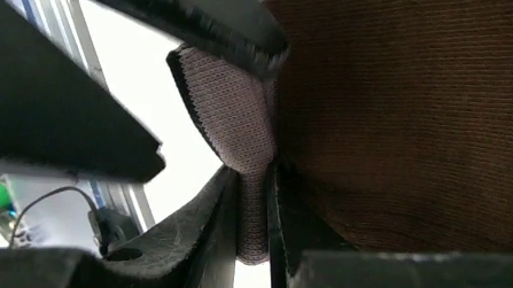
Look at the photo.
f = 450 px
From the end effector fingertips to the dark brown knit sock it is 3 inches.
